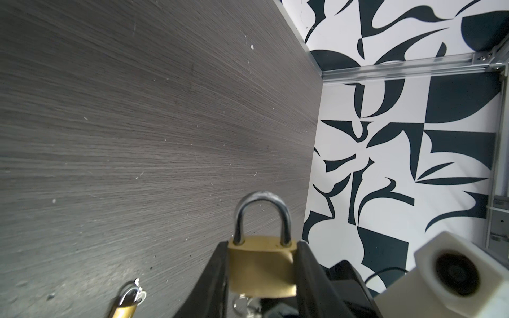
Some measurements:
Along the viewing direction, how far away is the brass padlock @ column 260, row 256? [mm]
81 mm

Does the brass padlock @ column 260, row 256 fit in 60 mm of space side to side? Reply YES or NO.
YES

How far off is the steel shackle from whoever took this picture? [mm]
85 mm

